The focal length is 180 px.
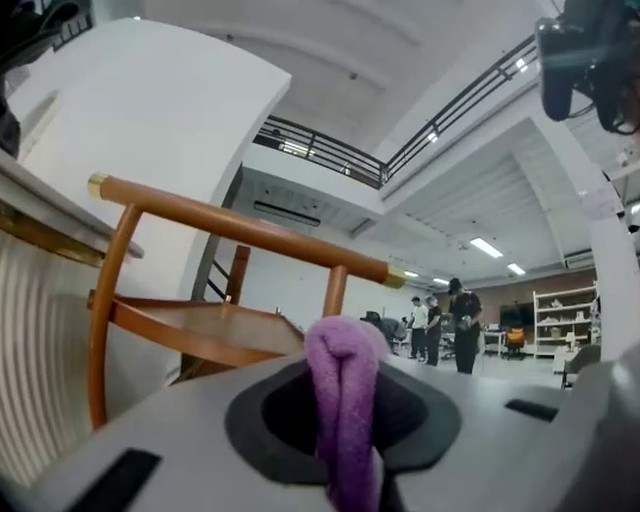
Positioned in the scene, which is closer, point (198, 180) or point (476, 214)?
point (198, 180)

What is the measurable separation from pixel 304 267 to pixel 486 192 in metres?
3.100

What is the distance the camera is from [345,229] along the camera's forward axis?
3.635 m

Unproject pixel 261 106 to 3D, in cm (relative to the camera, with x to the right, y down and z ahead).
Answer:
(-27.4, -67.6, 67.0)

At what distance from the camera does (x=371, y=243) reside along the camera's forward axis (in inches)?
149.24

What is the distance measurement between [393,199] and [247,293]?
8.808 feet

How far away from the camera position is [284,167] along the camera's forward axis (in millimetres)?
2169

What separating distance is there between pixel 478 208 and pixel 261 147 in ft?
10.746

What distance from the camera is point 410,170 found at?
203.3 cm

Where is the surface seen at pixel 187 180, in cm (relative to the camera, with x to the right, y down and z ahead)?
(-43.0, -24.6, 49.6)

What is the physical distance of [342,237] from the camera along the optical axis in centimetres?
357.4

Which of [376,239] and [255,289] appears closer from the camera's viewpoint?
[255,289]

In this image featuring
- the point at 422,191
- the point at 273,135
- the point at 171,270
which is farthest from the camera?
the point at 273,135

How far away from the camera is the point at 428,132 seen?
2153mm

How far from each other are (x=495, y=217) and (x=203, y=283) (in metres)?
3.723

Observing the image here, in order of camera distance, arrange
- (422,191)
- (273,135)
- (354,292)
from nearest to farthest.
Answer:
(422,191), (273,135), (354,292)

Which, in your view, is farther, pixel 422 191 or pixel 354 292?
pixel 354 292

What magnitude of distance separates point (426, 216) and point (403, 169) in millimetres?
959

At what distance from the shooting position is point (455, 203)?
7.226 ft

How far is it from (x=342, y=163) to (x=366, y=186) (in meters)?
0.669

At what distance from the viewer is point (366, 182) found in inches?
113.47

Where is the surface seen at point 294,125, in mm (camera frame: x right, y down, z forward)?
(-430, -2092, 2540)

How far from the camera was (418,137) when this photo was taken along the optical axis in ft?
7.559
